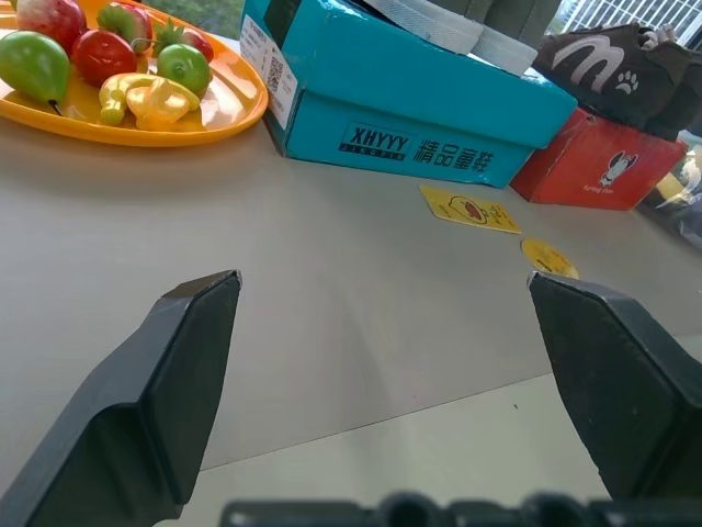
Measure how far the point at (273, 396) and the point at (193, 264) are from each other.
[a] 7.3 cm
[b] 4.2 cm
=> a
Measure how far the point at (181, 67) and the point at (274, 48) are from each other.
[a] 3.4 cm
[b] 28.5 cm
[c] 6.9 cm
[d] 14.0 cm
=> c
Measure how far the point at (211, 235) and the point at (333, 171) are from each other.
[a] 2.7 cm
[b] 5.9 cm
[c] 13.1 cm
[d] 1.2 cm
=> c
